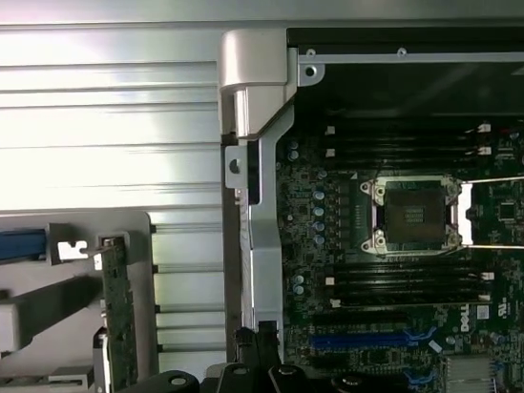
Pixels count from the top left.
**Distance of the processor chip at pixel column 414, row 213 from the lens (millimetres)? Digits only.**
354

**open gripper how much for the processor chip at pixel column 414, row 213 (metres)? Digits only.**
0.058

